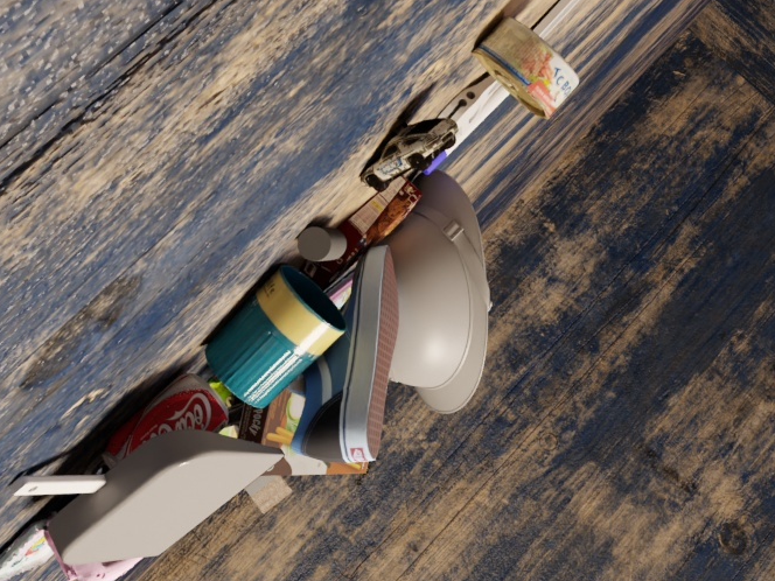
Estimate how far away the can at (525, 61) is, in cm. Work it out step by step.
Endpoints: (489, 32), (565, 100)
Physical size: about 8.7 cm
Apparent size = sqrt((565 - 489)^2 + (100 - 32)^2) = 102 px
Focal length: about 1070 px
Distance = focal length * physical size / apparent size = 1070 * 8.7 / 102 = 91.3 cm
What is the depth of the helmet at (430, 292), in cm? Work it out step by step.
Endpoints: (431, 172), (445, 414)
Physical size: about 26.3 cm
Apparent size = sqrt((445 - 431)^2 + (414 - 172)^2) = 242 px
Distance = focal length * physical size / apparent size = 1070 * 26.3 / 242 = 116.3 cm
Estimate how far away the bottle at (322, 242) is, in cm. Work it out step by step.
Endpoints: (297, 244), (347, 244)
Physical size: about 4.5 cm
Apparent size = 347 - 297 = 50 px
Distance = focal length * physical size / apparent size = 1070 * 4.5 / 50 = 96.3 cm
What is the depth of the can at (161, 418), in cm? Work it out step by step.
Endpoints: (103, 451), (228, 408)
Physical size: about 11.8 cm
Apparent size = sqrt((228 - 103)^2 + (451 - 408)^2) = 132 px
Distance = focal length * physical size / apparent size = 1070 * 11.8 / 132 = 95.7 cm
